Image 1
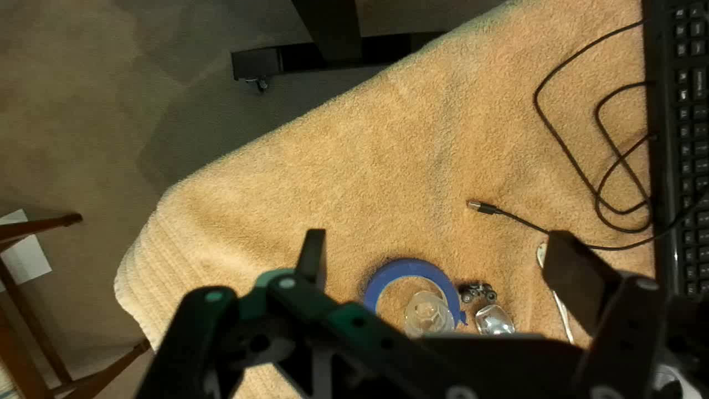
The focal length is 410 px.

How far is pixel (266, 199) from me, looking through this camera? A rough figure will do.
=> 469mm
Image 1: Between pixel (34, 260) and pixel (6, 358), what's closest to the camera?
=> pixel (6, 358)
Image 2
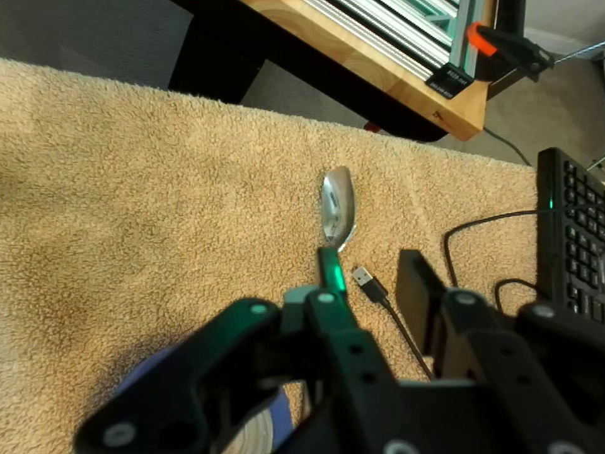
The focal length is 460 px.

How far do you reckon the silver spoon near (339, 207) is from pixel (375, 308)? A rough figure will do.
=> 85mm
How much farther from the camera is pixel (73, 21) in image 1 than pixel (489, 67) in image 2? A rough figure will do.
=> 642mm
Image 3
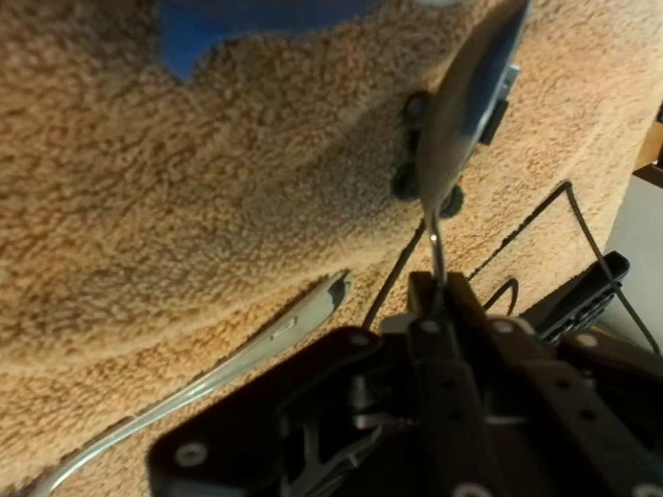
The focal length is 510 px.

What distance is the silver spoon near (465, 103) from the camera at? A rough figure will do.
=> 144mm
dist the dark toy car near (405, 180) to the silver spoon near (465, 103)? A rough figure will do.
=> 46mm
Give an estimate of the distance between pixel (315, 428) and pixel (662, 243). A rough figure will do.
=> 1902mm
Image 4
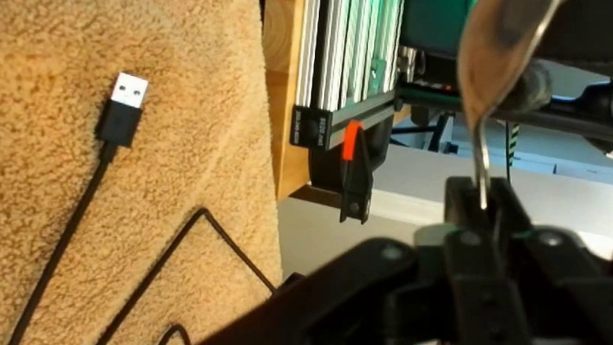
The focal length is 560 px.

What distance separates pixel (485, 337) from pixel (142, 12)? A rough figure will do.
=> 218mm
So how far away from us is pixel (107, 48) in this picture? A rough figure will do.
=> 240mm
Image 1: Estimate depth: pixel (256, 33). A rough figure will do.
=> 1184mm
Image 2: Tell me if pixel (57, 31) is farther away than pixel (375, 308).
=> yes
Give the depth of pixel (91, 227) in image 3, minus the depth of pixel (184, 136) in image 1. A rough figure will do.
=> -1111mm
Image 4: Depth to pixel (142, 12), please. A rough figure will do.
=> 255mm
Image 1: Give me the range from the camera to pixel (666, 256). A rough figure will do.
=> 448mm
